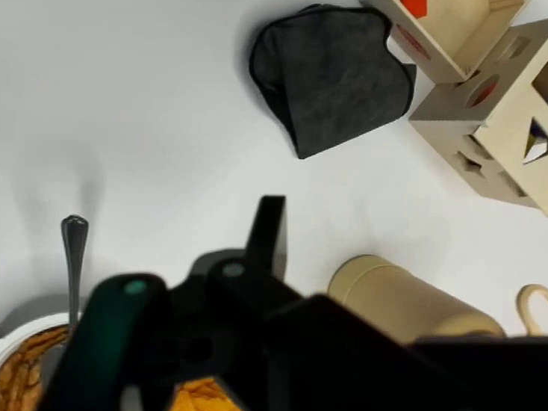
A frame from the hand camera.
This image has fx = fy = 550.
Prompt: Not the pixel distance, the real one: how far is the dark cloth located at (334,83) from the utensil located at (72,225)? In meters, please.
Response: It's about 0.263 meters.

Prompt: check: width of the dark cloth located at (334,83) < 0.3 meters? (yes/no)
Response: Yes.

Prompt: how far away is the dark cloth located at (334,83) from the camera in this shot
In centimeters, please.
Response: Around 53.5 centimeters.

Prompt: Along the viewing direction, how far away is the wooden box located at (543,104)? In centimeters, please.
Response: It's 52.9 centimeters away.

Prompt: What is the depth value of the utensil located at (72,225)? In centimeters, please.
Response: 41.9 centimeters, roughly.

